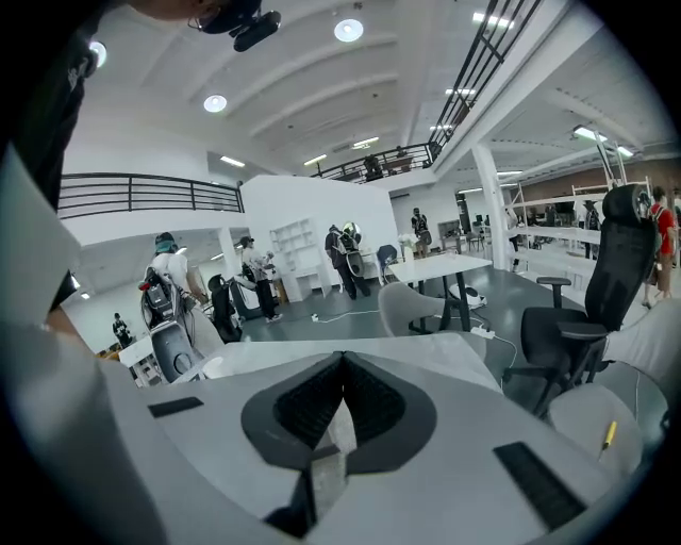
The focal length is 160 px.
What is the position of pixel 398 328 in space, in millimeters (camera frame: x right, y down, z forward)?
(297, 295, 803)

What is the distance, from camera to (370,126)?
5.557 m

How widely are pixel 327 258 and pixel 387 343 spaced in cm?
358.8

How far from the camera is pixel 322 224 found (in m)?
3.809

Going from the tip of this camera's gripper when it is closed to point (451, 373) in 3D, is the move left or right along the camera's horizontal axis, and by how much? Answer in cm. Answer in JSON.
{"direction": "right", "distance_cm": 27.8}

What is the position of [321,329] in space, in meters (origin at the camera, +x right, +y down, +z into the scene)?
(-0.316, 0.853, 2.334)

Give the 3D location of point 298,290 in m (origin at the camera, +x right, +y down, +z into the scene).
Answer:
(-1.105, 0.421, 3.893)

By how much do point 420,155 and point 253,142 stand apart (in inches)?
252.35

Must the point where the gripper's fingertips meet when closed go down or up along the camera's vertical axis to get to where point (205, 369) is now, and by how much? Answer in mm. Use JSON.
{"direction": "down", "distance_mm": 302}

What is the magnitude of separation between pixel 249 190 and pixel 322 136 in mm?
4454

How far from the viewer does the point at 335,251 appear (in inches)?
118.87

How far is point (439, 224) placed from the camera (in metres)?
5.497

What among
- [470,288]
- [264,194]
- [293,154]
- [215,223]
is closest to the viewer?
[470,288]

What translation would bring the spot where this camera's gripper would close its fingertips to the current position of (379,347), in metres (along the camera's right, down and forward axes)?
(0.131, 0.199, 0.401)

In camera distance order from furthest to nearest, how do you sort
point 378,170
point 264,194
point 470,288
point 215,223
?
point 378,170, point 264,194, point 215,223, point 470,288

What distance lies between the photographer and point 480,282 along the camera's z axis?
231.3cm

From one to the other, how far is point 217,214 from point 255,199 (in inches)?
45.40

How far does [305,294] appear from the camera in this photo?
13.548 feet

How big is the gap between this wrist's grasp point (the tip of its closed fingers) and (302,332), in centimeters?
250.6

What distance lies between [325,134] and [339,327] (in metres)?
7.712

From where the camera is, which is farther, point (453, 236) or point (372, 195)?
point (453, 236)

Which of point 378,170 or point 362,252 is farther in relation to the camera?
point 378,170

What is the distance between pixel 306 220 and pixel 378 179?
290.5 centimetres

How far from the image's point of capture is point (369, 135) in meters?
6.219

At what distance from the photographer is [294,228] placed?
396.3cm

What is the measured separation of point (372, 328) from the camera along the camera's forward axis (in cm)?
202.2

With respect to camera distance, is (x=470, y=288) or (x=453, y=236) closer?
(x=470, y=288)
